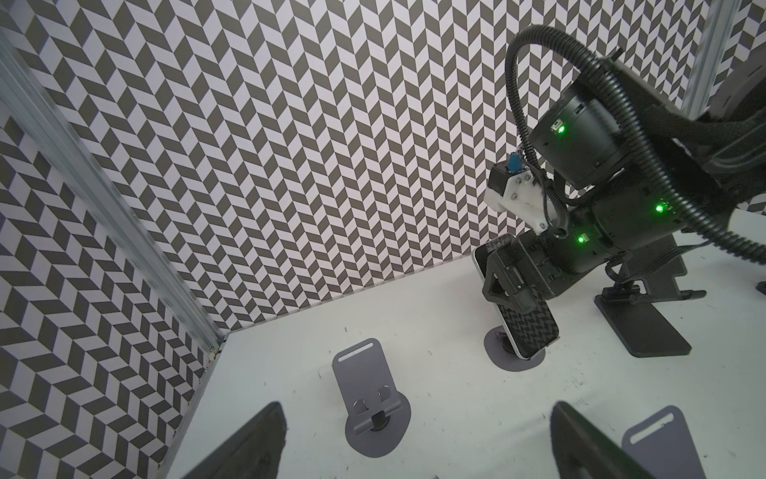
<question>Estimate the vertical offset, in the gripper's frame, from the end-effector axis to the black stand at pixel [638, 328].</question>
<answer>6.4 inches down</answer>
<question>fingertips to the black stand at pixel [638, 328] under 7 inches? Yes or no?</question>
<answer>no</answer>
